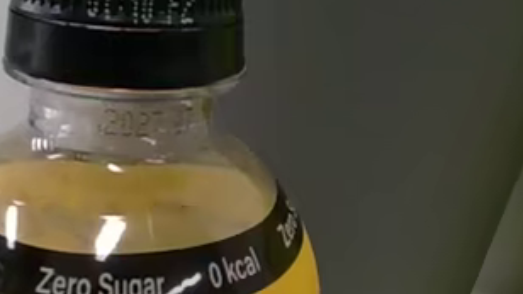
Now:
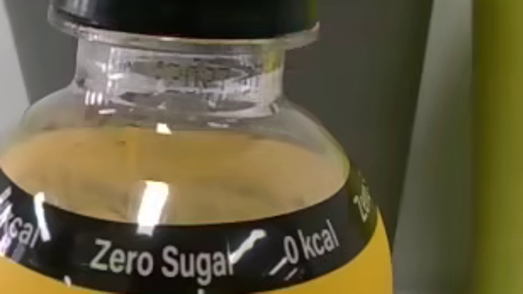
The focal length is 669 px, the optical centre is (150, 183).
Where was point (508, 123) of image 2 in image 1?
out of view
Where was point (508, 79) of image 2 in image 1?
out of view
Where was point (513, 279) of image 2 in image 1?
out of view
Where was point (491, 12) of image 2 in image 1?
out of view
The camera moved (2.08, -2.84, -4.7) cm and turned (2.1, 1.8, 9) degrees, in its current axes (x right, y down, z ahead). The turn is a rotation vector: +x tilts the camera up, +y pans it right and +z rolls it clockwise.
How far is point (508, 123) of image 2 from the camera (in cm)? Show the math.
Same point in image 1: out of view, so can't triangulate
Estimated depth ≈ 25.2 cm
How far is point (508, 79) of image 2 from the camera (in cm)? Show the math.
Same point in image 1: out of view, so can't triangulate
Estimated depth ≈ 24.6 cm
